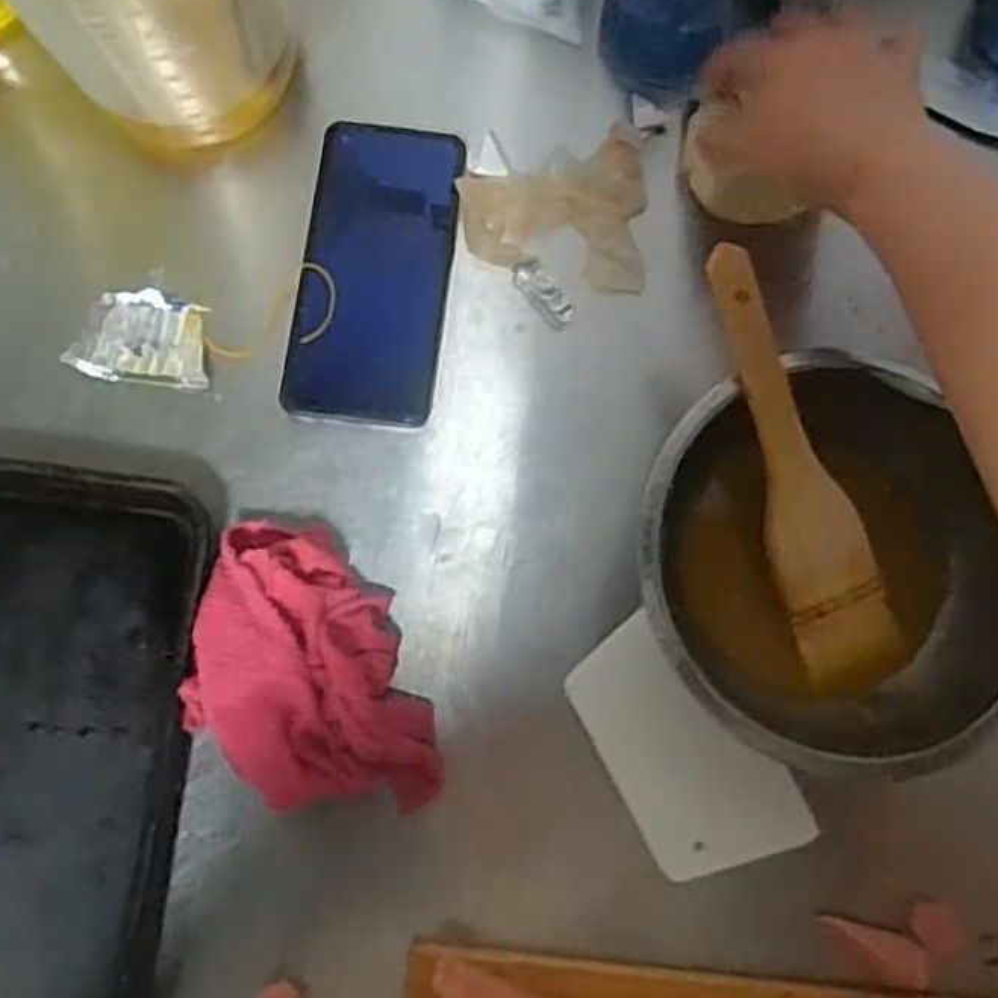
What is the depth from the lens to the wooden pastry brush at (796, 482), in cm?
45.2
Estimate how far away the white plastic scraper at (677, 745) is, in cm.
47.2
